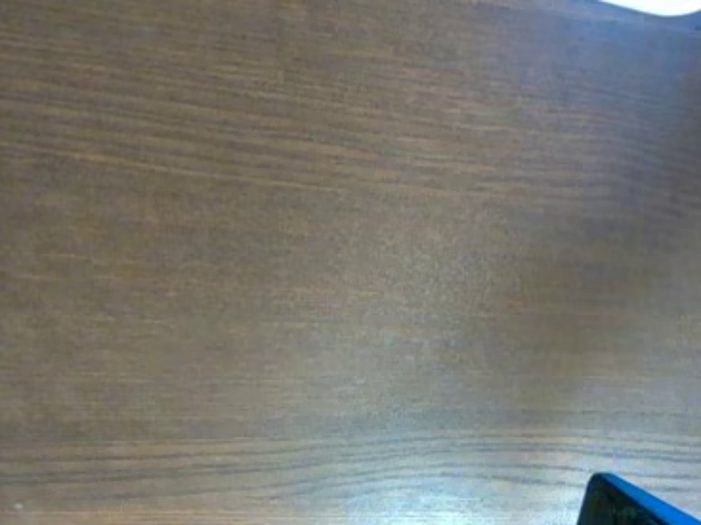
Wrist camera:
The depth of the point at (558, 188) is 369 millimetres.
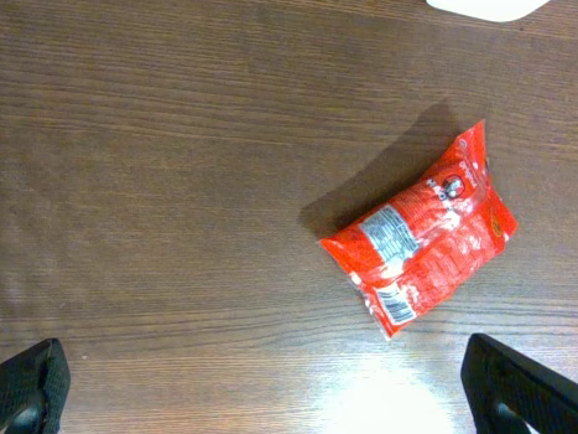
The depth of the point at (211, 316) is 327 millimetres.
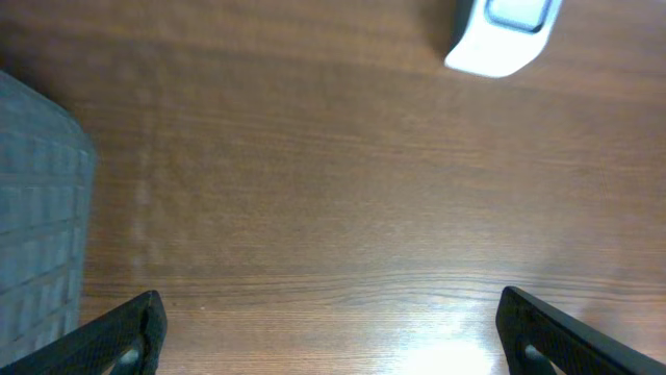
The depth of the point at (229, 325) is 361 millimetres.
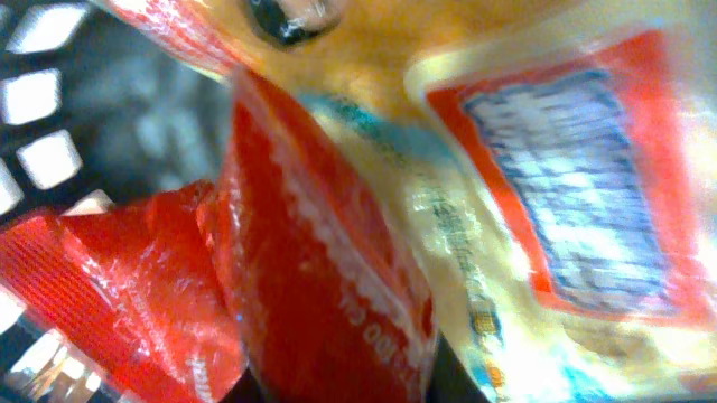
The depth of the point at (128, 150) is 147 millimetres.
